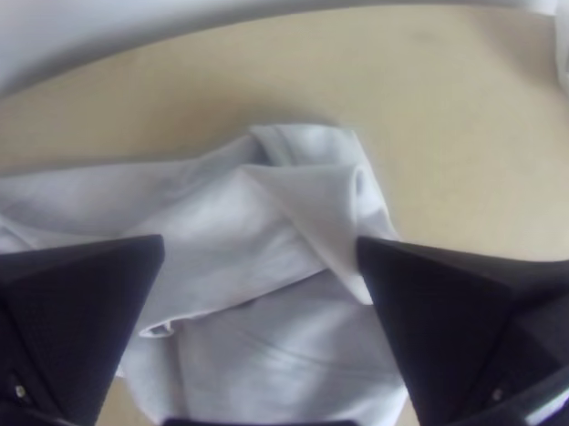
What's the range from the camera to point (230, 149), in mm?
about 200 mm
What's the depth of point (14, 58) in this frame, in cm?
about 39.0 cm
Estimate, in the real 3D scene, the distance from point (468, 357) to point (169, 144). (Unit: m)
about 0.245 m
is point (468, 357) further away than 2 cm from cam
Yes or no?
yes
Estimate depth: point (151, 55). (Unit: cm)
about 26.9 cm
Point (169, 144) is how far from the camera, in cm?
about 24.0 cm
